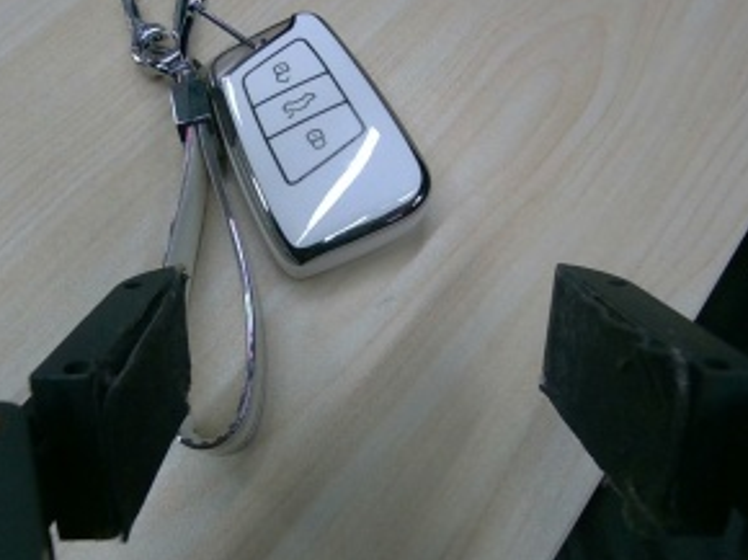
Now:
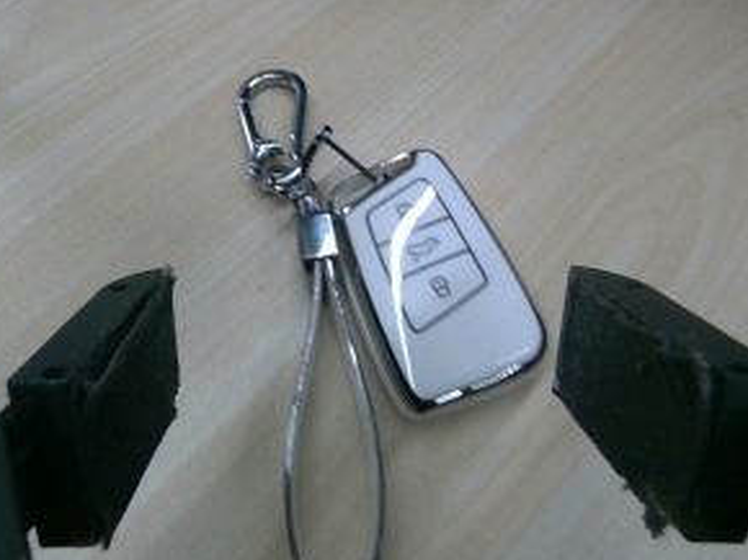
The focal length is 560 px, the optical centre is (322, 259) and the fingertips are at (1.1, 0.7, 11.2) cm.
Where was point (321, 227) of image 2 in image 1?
[195, 93]
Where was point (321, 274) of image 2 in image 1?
[193, 138]
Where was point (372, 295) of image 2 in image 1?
[247, 153]
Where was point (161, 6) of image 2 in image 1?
out of view
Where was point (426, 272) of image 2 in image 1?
[302, 126]
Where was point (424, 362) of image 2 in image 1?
[301, 212]
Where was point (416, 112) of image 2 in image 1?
out of view
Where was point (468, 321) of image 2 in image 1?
[346, 170]
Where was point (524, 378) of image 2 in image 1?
[411, 224]
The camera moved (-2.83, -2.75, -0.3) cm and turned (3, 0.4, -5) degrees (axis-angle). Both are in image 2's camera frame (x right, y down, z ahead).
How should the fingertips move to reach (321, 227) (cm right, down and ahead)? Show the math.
In image 1: (195, 93)
Lens distortion: small
Without the rotation = (195, 93) rotated by (-3, -0.4, 5) degrees = (206, 114)
Disparity in x = 206 - 321 = -115 px
Pixels from centre = 206 - 322 = -116 px
Depth = (focal length × move right - pixels from centre × move ahead) / disparity = (560 × (-2.83) - (-116) × (-0.3)) / (-115) = (-1584.8 - 34.8) / (-115) = -1619.6 / (-115) = 14.1 cm
Right of the camera = (x - centre x) × depth / focal length = (321 - 322) × 14.1 / 560 = 0.0 cm
Down from the camera = (y - centre y) × depth / focal length = (227 - 259) × 14.1 / 560 = -0.8 cm
From the fingertips = (right, down, depth) - fingertips = (0.0, -0.8, 14.1) - (1.1, 0.7, 11.2) = (-1.1, -1.5, 2.9) cm
Would closing now pinch that exact spot? no
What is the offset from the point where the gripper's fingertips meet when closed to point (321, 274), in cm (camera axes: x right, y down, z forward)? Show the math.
In image 1: (193, 138)
Lens distortion: small
Without the rotation = (193, 138) rotated by (-3, -0.4, 5) degrees = (200, 157)
Disparity in x = 200 - 321 = -121 px
Pixels from centre = 200 - 322 = -122 px
Depth = (focal length × move right - pixels from centre × move ahead) / disparity = (560 × (-2.83) - (-122) × (-0.3)) / (-121) = (-1584.8 - 36.6) / (-121) = -1621.4 / (-121) = 13.4 cm
Right of the camera = (x - centre x) × depth / focal length = (321 - 322) × 13.4 / 560 = 0.0 cm
Down from the camera = (y - centre y) × depth / focal length = (274 - 259) × 13.4 / 560 = 0.4 cm
From the fingertips = (right, down, depth) - fingertips = (0.0, 0.4, 13.4) - (1.1, 0.7, 11.2) = (-1.1, -0.3, 2.2) cm
Would closing now pinch that exact spot? no
